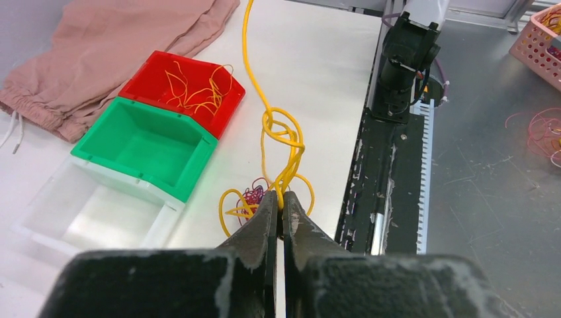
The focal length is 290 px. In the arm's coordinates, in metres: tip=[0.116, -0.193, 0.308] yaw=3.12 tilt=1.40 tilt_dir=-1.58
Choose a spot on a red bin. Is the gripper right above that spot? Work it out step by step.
Red bin: pixel (228, 111)
Spot straight below the gripper: (290, 275)
Offset right in the picture ≈ -0.109 m
Offset up in the picture ≈ 0.273 m
Picture right, in the arm's axes = (cos(yaw), sin(yaw)) = (cos(3.12), sin(3.12)) = (-1.000, 0.022)
Picture up, in the arm's axes = (-sin(yaw), cos(yaw)) = (-0.022, -1.000)
Move = offset right * picture right + offset up * picture up = -0.109 * (-1.000, 0.022) + 0.273 * (-0.022, -1.000) = (0.103, -0.275) m
New position = tip + move = (0.116, -0.193) + (0.103, -0.275) = (0.219, -0.468) m
Distance to move = sqrt(0.103^2 + (-0.275)^2) = 0.294 m
Lined up (within 0.02 m)? 0.294 >= 0.02, so no
